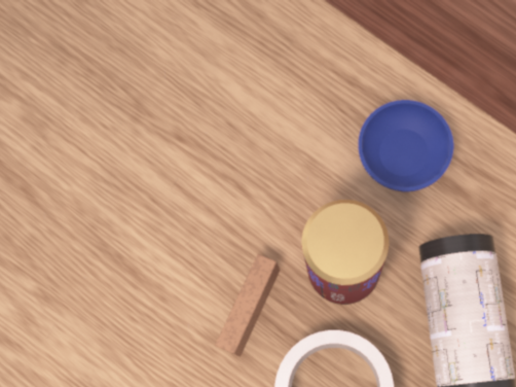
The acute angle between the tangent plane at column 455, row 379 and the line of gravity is 52 degrees.
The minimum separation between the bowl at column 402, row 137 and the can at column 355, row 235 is 47 millimetres.
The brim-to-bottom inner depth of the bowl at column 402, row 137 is 21 millimetres.
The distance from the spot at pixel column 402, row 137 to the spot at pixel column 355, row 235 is 176 millimetres.
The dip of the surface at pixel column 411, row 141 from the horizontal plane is 0 degrees.
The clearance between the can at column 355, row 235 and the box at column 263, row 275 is 25 millimetres.
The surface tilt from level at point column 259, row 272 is 0 degrees.
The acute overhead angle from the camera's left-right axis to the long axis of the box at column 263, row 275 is 65 degrees.
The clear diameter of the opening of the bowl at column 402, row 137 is 79 millimetres.
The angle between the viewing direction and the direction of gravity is 17 degrees.
